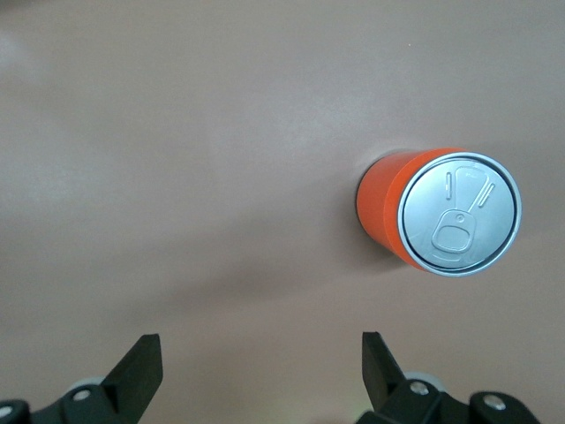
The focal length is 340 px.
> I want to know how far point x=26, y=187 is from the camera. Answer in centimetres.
63
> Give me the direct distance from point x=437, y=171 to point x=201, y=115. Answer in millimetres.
411
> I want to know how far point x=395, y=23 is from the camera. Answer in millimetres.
601
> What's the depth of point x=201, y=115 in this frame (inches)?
24
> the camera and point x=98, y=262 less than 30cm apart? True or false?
false
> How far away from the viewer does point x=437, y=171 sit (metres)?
0.43
